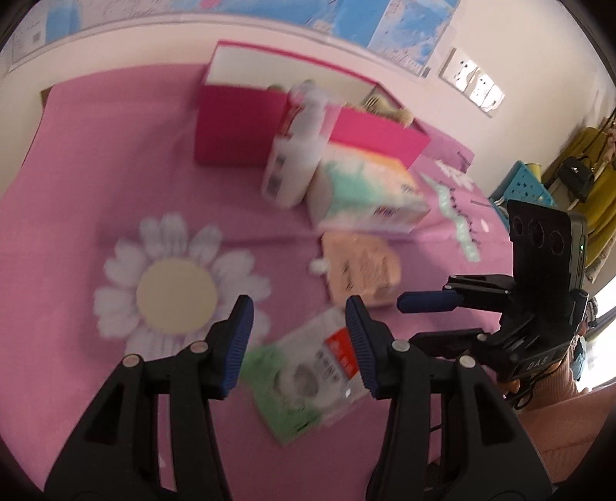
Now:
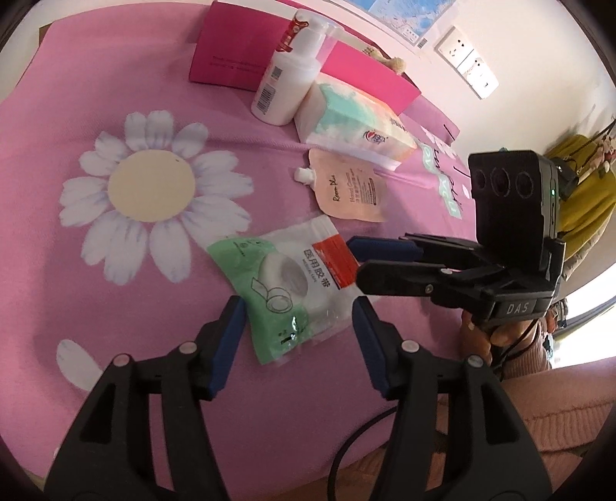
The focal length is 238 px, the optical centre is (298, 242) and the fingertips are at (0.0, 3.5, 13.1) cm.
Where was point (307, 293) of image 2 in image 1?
[317, 394]
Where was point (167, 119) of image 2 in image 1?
[180, 224]
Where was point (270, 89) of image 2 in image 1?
[276, 177]
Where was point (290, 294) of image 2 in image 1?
[303, 397]
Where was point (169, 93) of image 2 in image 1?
[178, 185]
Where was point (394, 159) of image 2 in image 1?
[408, 223]
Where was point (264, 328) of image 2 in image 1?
[285, 420]
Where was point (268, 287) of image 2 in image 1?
[284, 393]
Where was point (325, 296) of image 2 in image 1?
[334, 392]
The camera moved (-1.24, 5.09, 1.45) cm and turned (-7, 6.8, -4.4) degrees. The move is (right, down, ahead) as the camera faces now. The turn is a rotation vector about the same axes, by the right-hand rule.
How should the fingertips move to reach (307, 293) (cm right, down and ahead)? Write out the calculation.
In image 1: (317, 394)
Lens distortion: too large to triangulate
Depth by eye ≈ 13.2 cm
Right of the camera = (x − centre x) × depth ÷ focal length = (307 − 298) × 13.2 ÷ 238 = 0.5 cm
Down from the camera = (y − centre y) × depth ÷ focal length = (293 − 242) × 13.2 ÷ 238 = 2.8 cm
From the fingertips = (right, down, depth) − fingertips = (0.5, 2.8, 13.2) − (0.0, 3.5, 13.1) = (0.5, -0.7, 0.1) cm
Between the fingers? yes
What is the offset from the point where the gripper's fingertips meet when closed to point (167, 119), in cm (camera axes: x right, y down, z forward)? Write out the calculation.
In image 1: (180, 224)
Lens distortion: too large to triangulate
Depth by eye ≈ 14.2 cm
Right of the camera ≈ -9.9 cm
Down from the camera ≈ -9.3 cm
From the fingertips = (right, down, depth) − fingertips = (-9.9, -9.3, 14.2) − (0.0, 3.5, 13.1) = (-9.9, -12.8, 1.1) cm
Between the fingers? no
